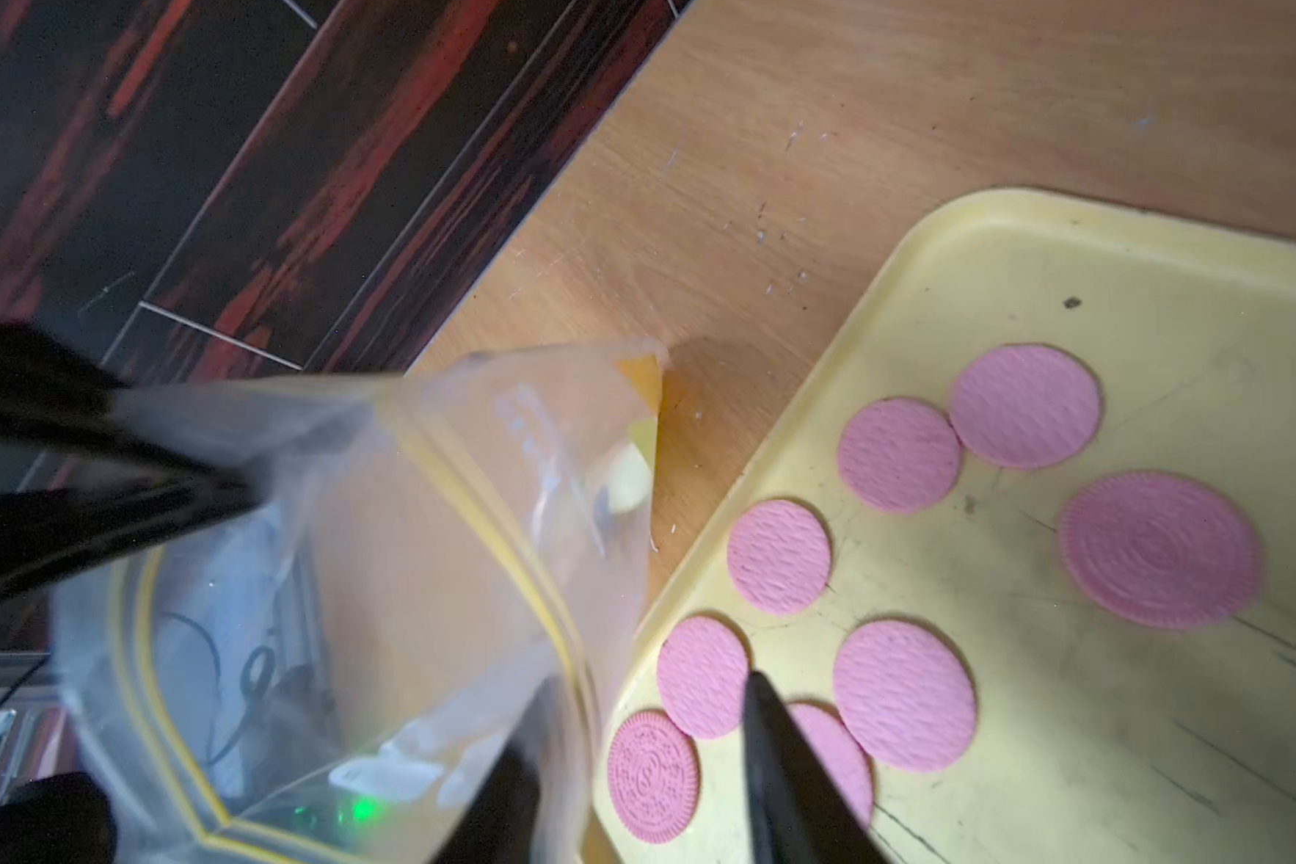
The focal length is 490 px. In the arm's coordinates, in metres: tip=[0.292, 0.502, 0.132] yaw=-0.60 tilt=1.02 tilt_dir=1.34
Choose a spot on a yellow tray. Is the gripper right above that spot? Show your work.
Yellow tray: at (1148, 289)
Going straight down, the gripper lands at: (803, 692)
Gap right in the image ~ 0.134 m
Gap up in the image ~ 0.117 m
Image right, in the arm's axes = (cos(yaw), sin(yaw)) = (cos(-0.60), sin(-0.60)) = (0.825, -0.565)
Image up, in the arm's axes = (-sin(yaw), cos(yaw)) = (0.565, 0.825)
Move = gap right * image right + gap up * image up = 0.134 * (0.825, -0.565) + 0.117 * (0.565, 0.825) = (0.177, 0.021) m
New position = tip + move = (0.292, 0.502) + (0.177, 0.021) = (0.469, 0.523) m
Distance to move = sqrt(0.177**2 + 0.021**2) = 0.178 m
Lined up (within 0.02 m)? 0.178 >= 0.02, so no
